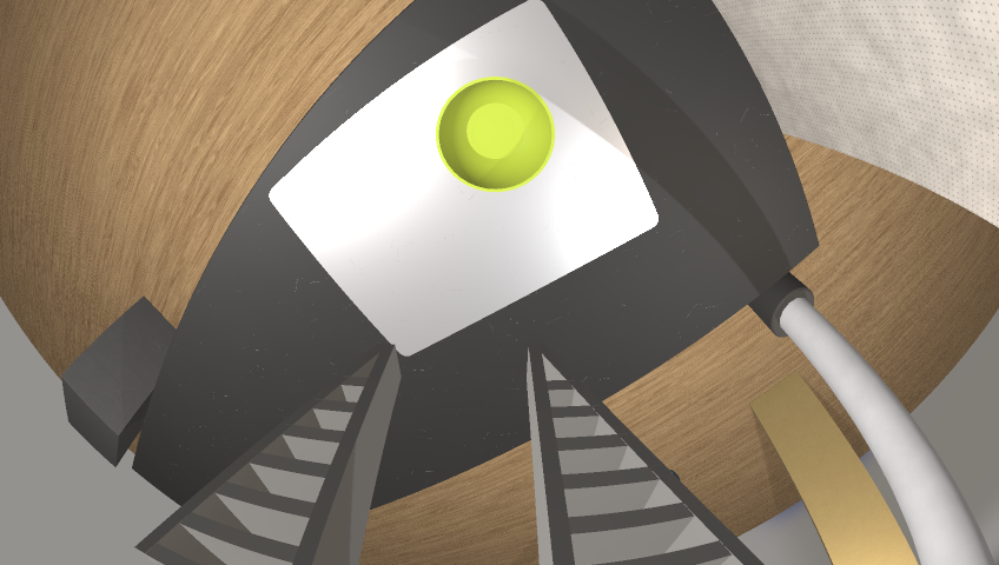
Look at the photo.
Q: How do I get my jaws over to the bowl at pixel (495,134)? Need all three directions.
A: 0.7 centimeters to the right, 2.8 centimeters up and 31.4 centimeters forward
Q: How do I get my jaws over to the spot at pixel (878,421)? Need all three directions.
A: 39.8 centimeters to the right, 17.0 centimeters down and 6.1 centimeters forward
Q: How do I get my jaws over to the spot at pixel (330,126)? Need all three directions.
A: 17.1 centimeters to the left, 4.7 centimeters up and 31.8 centimeters forward
Q: how far to the spot at pixel (442,256) from the fingertips
A: about 34.3 centimeters
